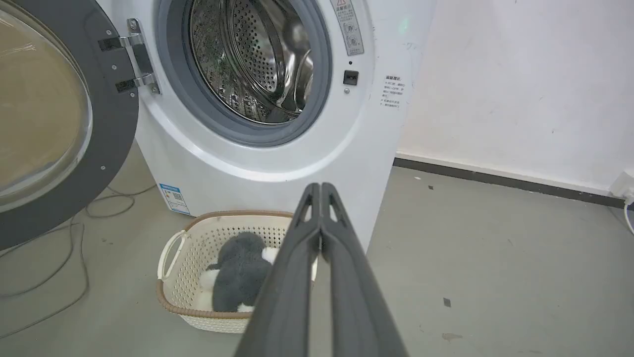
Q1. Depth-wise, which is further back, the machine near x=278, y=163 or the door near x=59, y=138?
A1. the machine

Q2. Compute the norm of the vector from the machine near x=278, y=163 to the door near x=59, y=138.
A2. about 14.5 in

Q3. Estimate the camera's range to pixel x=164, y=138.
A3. about 22.5 in

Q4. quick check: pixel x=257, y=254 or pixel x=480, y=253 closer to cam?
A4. pixel x=257, y=254

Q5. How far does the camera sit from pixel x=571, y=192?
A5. about 35.6 in

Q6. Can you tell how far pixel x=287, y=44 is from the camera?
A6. about 29.7 in

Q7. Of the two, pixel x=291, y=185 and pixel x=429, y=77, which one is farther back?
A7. pixel x=429, y=77

